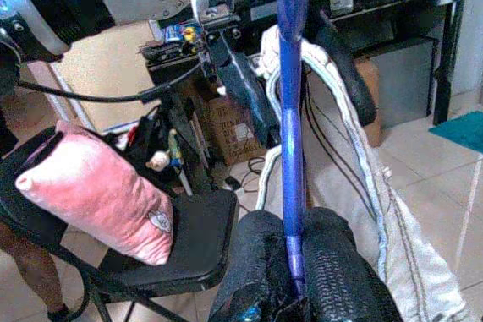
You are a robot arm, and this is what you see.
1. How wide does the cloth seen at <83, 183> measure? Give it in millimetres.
about 207 millimetres
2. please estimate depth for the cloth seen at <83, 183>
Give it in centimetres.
about 76.8 centimetres
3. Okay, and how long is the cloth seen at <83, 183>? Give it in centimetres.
about 34.9 centimetres
